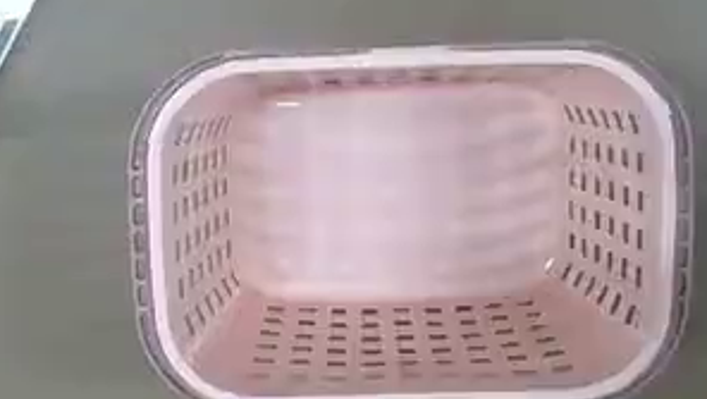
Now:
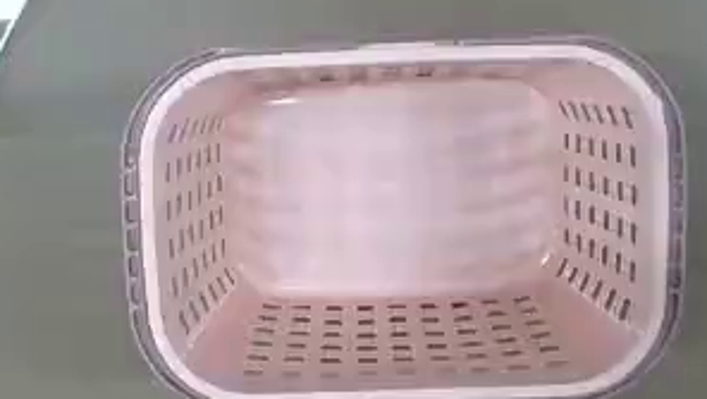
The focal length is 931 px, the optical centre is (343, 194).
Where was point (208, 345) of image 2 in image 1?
[213, 348]
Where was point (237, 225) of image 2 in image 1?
[243, 228]
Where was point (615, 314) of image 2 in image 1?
[620, 319]
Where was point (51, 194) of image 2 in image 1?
[57, 196]
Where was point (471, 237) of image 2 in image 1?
[477, 242]
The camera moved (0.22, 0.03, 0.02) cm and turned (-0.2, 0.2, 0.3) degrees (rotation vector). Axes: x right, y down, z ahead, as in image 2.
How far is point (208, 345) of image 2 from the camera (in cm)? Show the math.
In image 1: (213, 348)
Lens distortion: small
Without the rotation = (213, 348) rotated by (0.2, -0.2, -0.3) degrees = (211, 345)
Parallax in x = 211 − 208 = 3 px, too small to triangulate
Estimated depth ≈ 55.1 cm
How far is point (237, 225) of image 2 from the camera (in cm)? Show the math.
In image 1: (243, 228)
Lens distortion: small
Without the rotation = (243, 228) rotated by (0.2, -0.2, -0.3) degrees = (240, 225)
Parallax in x = 240 − 237 = 3 px, too small to triangulate
Estimated depth ≈ 66.4 cm
